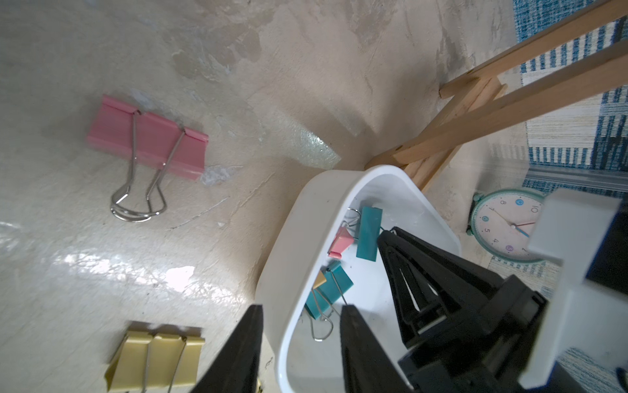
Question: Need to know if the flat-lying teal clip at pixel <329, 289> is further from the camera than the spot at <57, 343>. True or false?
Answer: True.

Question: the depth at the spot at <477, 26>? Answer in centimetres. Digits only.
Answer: 30.1

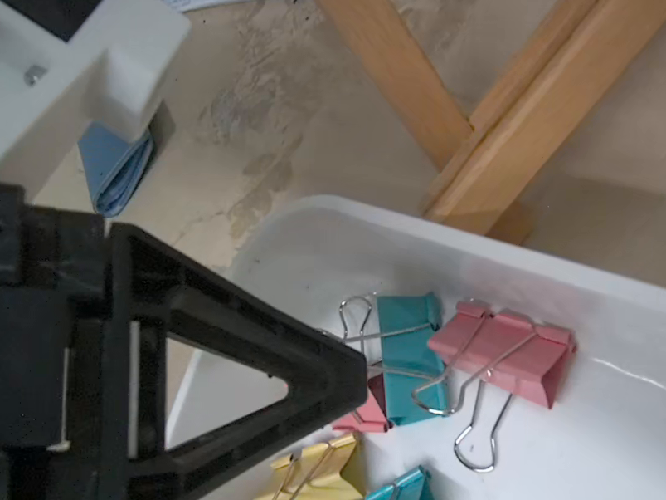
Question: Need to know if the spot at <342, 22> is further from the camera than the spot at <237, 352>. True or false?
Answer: True.

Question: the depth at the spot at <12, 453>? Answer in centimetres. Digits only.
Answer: 11.9

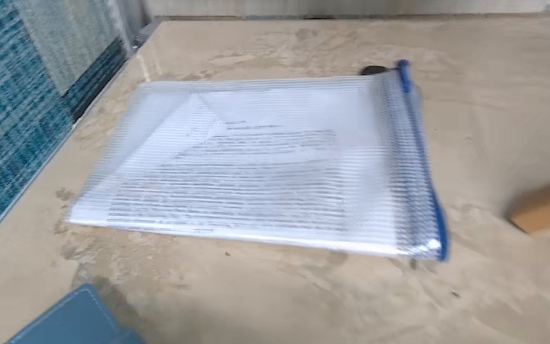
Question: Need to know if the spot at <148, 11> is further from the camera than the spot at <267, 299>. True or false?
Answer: True.

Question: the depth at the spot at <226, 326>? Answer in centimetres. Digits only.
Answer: 17.4

